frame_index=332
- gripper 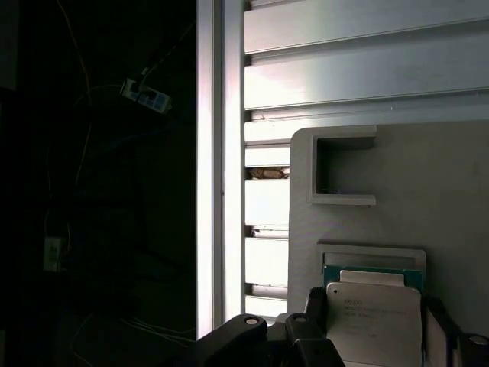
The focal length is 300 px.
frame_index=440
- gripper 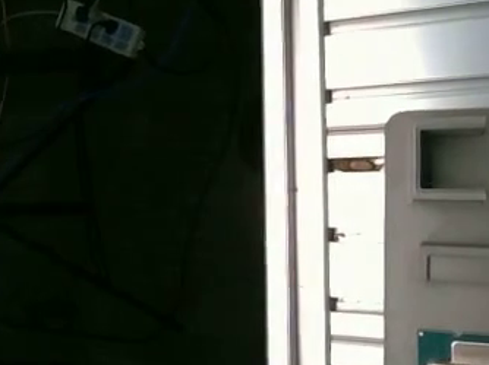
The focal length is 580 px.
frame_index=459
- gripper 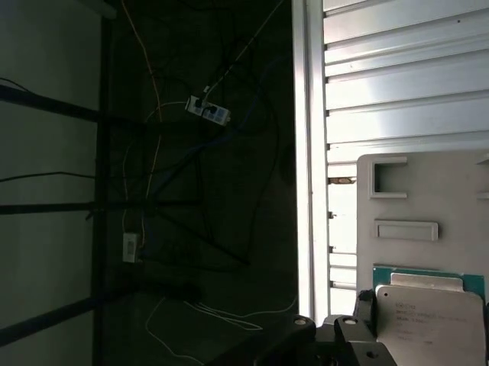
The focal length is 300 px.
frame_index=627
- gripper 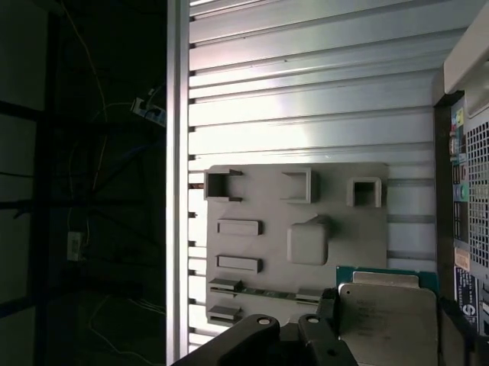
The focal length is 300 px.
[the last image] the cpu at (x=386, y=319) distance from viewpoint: 14 centimetres
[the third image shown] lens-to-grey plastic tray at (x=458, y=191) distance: 27 centimetres
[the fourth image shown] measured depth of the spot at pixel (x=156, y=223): 135 centimetres
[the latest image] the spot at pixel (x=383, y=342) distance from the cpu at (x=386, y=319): 1 centimetre
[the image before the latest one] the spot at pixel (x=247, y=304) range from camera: 119 centimetres
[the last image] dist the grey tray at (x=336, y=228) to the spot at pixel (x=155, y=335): 129 centimetres
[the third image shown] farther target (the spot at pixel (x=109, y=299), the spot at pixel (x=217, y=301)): the spot at pixel (x=109, y=299)
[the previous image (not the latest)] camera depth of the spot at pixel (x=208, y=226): 126 centimetres
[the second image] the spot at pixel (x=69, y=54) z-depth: 122 centimetres
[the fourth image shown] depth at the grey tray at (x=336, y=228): 32 centimetres
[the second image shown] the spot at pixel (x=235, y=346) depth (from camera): 113 centimetres
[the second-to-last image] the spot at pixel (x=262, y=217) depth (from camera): 117 centimetres
